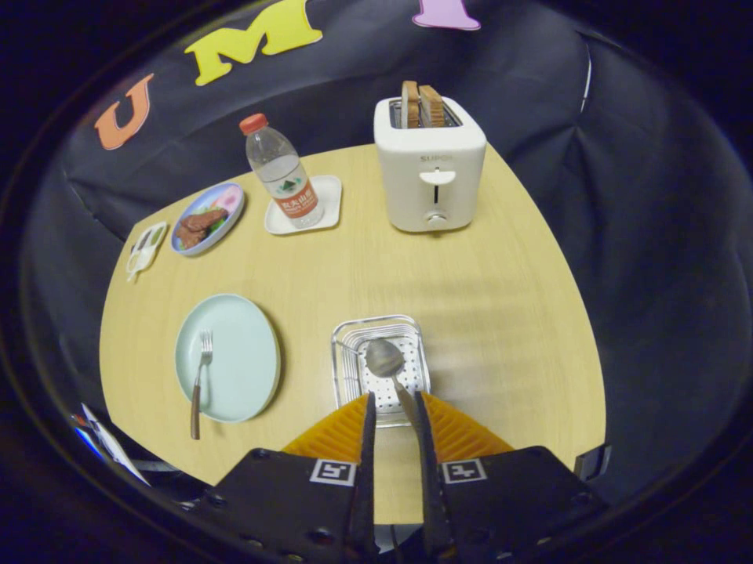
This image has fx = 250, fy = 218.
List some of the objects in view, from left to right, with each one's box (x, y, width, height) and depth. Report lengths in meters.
- blue oval plate: [171, 183, 75, 73], 0.428 m
- light green plate: [175, 294, 105, 129], 0.270 m
- brown fried meat: [181, 208, 47, 24], 0.375 m
- plastic water bottle: [240, 114, 83, 115], 0.235 m
- small white tray: [264, 175, 78, 60], 0.421 m
- white toaster: [373, 97, 113, 135], 0.238 m
- bread slice: [400, 81, 20, 47], 0.245 m
- bread slice: [419, 85, 26, 42], 0.221 m

